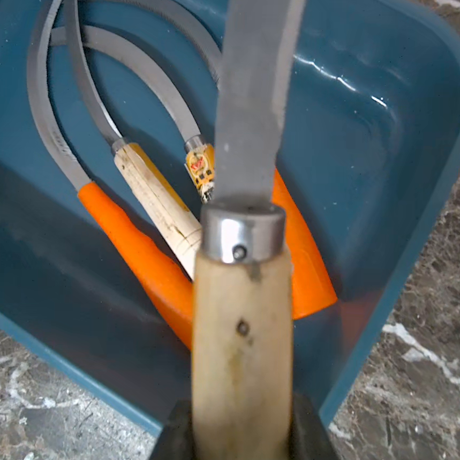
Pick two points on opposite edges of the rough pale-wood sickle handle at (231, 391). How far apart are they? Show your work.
True span ~ 1.9 cm
Edges: (192, 391), (291, 393)
Apparent span = sqrt((291 - 192)**2 + (393 - 391)**2) = 99 px
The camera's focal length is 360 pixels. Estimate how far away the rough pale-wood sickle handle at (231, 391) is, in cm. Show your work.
Distance = focal length * true span / apparent span = 360 * 1.9 / 99 = 6.9 cm
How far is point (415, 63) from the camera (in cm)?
20.9
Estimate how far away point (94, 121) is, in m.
0.26
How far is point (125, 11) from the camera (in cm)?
27.7
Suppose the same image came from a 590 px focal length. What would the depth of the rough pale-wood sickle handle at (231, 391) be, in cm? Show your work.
Distance = focal length * true span / apparent span = 590 * 1.9 / 99 = 11.3 cm
